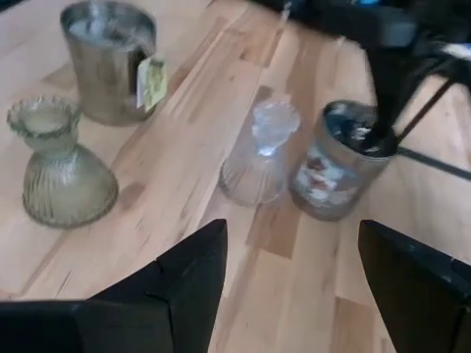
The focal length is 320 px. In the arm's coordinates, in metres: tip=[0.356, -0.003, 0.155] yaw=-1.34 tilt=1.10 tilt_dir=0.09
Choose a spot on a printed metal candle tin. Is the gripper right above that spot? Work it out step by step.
Printed metal candle tin: pixel (340, 161)
Going straight down, the gripper lands at: (223, 347)
Gap right in the image ≈ 0.074 m
Gap up in the image ≈ 0.127 m
Image right, in the arm's axes = (cos(yaw), sin(yaw)) = (cos(-1.34), sin(-1.34)) = (0.229, -0.973)
Image up, in the arm's axes = (-sin(yaw), cos(yaw)) = (0.973, 0.229)
Move = gap right × image right + gap up × image up = 0.074 × (0.229, -0.973) + 0.127 × (0.973, 0.229) = (0.141, -0.043) m
Goal = tip + move = (0.356, -0.003) + (0.141, -0.043) = (0.497, -0.046) m
Distance to move = √(0.141² + (-0.043)²) = 0.147 m
Lined up (within 0.02 m)? 0.147 ≥ 0.02, so no
